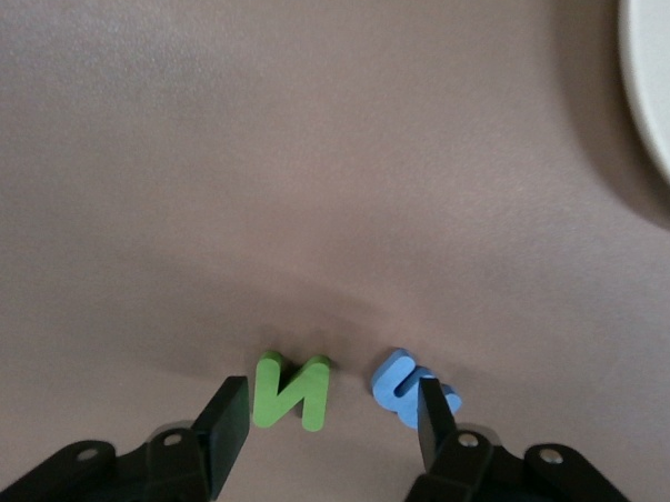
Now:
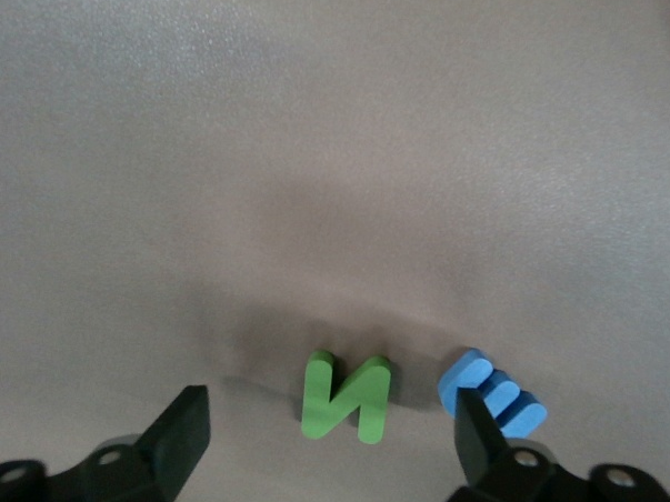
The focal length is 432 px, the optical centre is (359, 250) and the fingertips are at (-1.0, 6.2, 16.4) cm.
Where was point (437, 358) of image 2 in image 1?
[369, 356]
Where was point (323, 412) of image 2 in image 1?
[272, 404]
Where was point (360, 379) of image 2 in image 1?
[304, 374]
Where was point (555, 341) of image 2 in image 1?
[468, 341]
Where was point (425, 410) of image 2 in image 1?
[359, 402]
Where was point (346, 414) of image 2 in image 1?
[291, 406]
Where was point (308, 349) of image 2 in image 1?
[259, 350]
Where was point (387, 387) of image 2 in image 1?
[327, 381]
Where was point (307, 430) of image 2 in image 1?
[258, 420]
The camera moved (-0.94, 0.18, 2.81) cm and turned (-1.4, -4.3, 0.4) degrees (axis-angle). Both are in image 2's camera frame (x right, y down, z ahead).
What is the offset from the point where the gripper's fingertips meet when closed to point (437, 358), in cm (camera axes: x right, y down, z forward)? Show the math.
Match in image 1: (369, 356)
Lens distortion: small
Without the rotation = (369, 356) rotated by (1.4, 4.3, -0.4) degrees = (402, 345)
Shift in x = 402 - 437 = -35 px
Pixels from centre = 402 - 359 = 43 px
Depth = (focal length * move right - pixels from centre * move ahead) / shift = (432 * (-0.94) - 43 * 2.81) / (-35) = (-406.08 - 120.83) / (-35) = -526.91 / (-35) = 15.1 cm
Right of the camera = (x - centre x) * depth / focal length = (437 - 359) * 15.1 / 432 = 2.7 cm
Down from the camera = (y - centre y) * depth / focal length = (358 - 250) * 15.1 / 432 = 3.8 cm
Offset = (right, down, depth) - fingertips = (2.7, 3.8, 15.1) - (-1.0, 6.2, 16.4) = (3.7, -2.4, -1.3) cm
Would the fingertips close on that exact spot? no
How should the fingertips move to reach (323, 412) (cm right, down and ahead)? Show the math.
Match in image 1: (272, 404)
Lens distortion: small
Without the rotation = (272, 404) rotated by (1.4, 4.3, -0.4) degrees = (307, 391)
Shift in y = 391 - 412 = -21 px
Pixels from centre = 391 - 250 = 141 px
Depth = (focal length * move down - pixels from centre * move ahead) / shift = (432 * 0.18 - 141 * 2.81) / (-21) = (77.76 - 396.21) / (-21) = -318.45 / (-21) = 15.2 cm
Right of the camera = (x - centre x) * depth / focal length = (323 - 359) * 15.2 / 432 = -1.3 cm
Down from the camera = (y - centre y) * depth / focal length = (412 - 250) * 15.2 / 432 = 5.7 cm
Offset = (right, down, depth) - fingertips = (-1.3, 5.7, 15.2) - (-1.0, 6.2, 16.4) = (-0.3, -0.5, -1.2) cm
Would the fingertips close on that exact spot? yes
